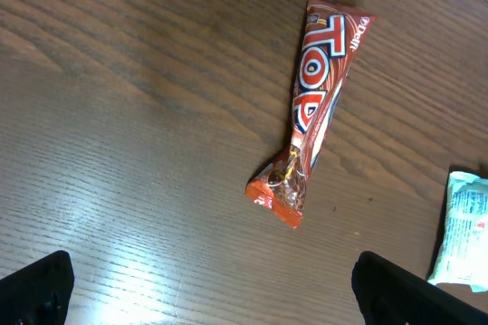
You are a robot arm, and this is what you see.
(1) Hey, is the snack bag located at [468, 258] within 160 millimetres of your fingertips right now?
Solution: no
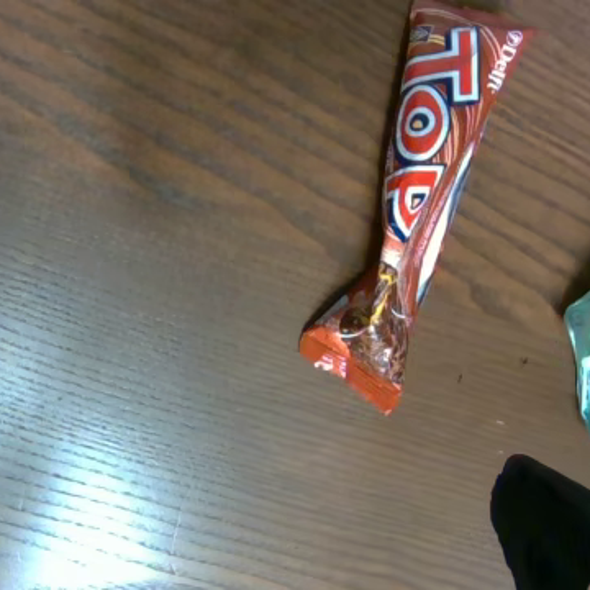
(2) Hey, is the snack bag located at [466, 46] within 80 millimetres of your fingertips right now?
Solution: no
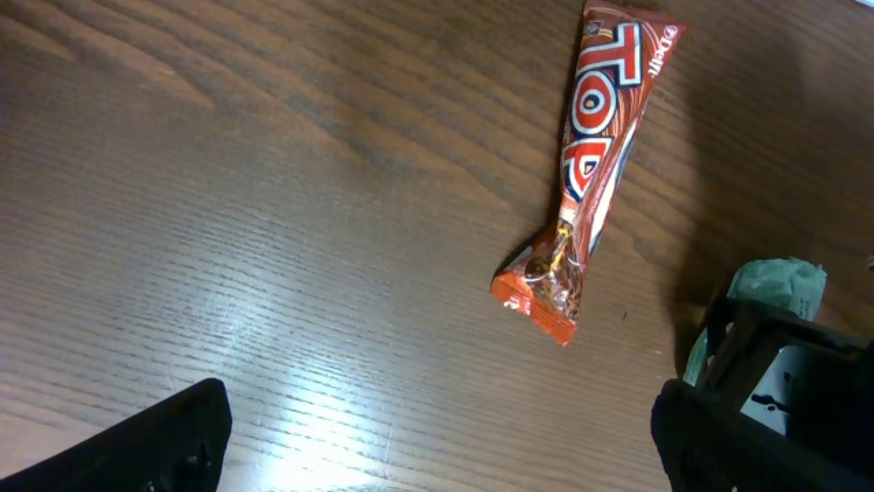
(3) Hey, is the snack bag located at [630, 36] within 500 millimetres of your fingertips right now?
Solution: yes
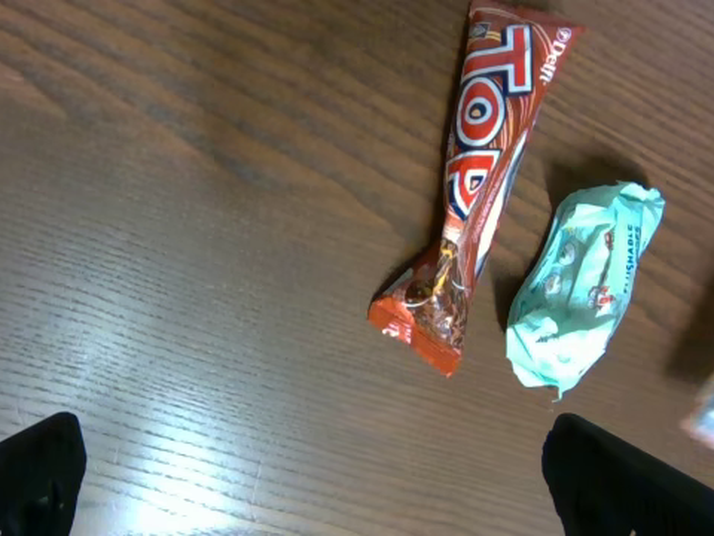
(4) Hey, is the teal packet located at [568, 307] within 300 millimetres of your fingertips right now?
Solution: yes
